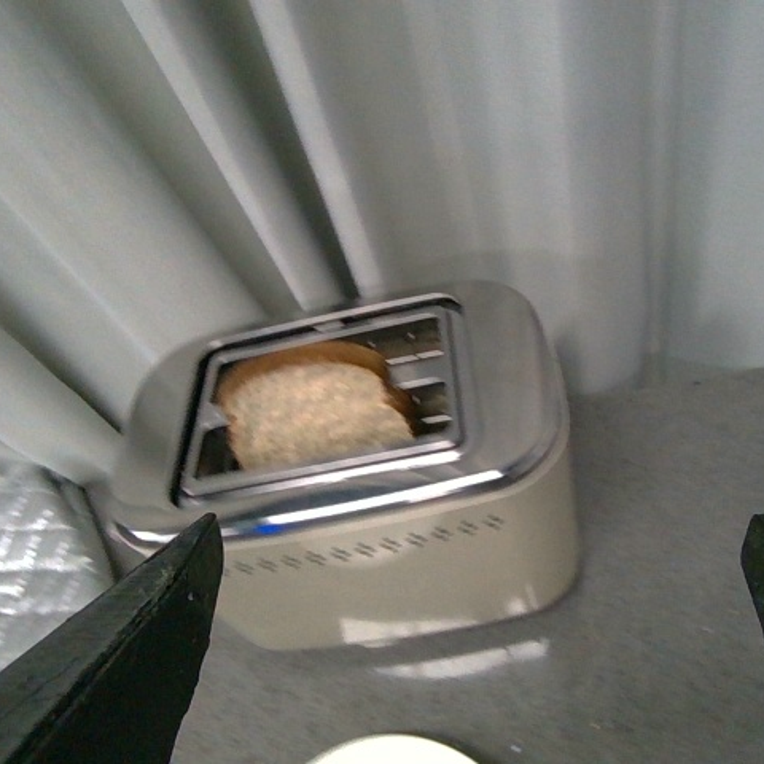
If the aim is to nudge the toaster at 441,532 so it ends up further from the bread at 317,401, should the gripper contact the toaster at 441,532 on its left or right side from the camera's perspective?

Left.

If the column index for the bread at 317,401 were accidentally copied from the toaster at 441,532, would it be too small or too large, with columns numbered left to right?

Too large.

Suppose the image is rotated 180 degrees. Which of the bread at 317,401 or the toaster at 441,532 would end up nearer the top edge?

The toaster.

